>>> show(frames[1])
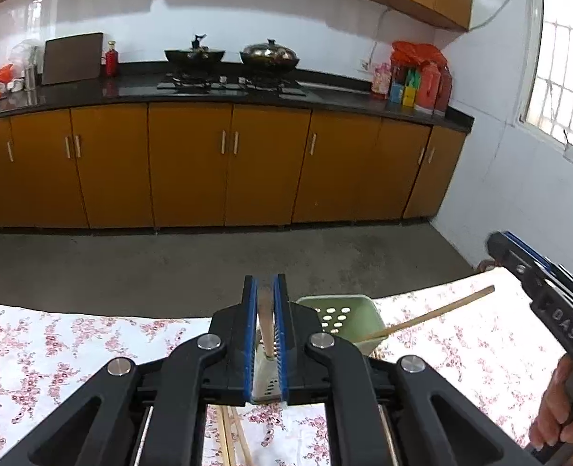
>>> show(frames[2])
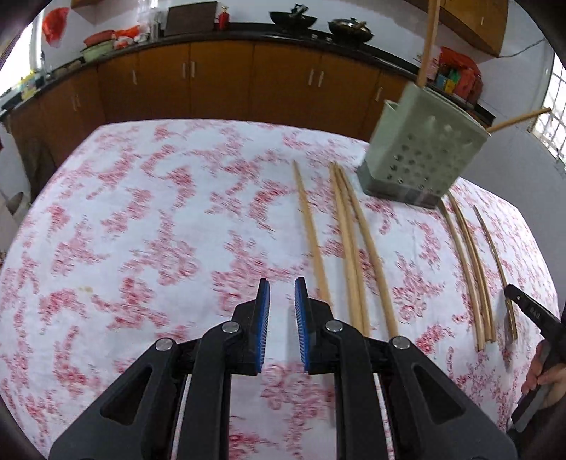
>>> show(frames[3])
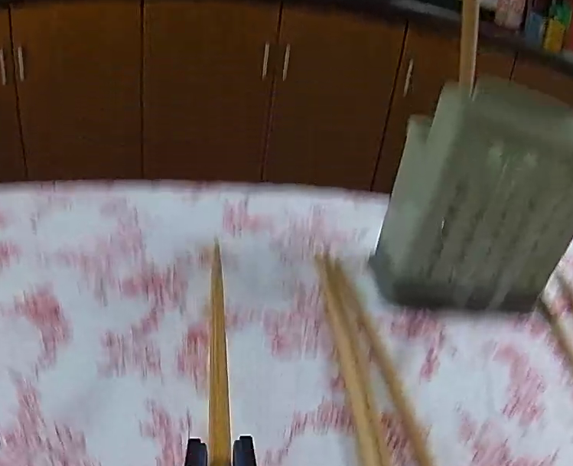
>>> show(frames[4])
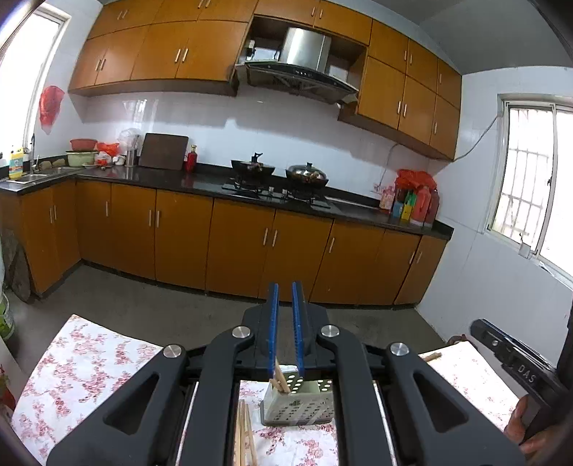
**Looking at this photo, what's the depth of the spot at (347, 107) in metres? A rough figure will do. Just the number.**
1.55

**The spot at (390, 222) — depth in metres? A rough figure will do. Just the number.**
1.56

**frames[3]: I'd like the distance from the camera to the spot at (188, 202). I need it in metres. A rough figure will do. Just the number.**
0.36

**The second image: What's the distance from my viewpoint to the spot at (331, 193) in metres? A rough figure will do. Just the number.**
0.24

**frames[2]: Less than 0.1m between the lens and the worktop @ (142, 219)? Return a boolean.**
false

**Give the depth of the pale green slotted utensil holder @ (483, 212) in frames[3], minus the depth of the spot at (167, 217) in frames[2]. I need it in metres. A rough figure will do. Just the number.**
0.08

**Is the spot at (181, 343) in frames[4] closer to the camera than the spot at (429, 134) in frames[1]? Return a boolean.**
true

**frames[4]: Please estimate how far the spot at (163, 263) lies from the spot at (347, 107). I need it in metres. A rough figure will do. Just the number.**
1.81

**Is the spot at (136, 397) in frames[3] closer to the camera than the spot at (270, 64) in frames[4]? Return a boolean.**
true

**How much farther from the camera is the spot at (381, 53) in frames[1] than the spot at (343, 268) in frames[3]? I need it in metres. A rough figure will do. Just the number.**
1.38

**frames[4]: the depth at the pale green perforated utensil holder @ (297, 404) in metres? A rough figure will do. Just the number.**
0.24

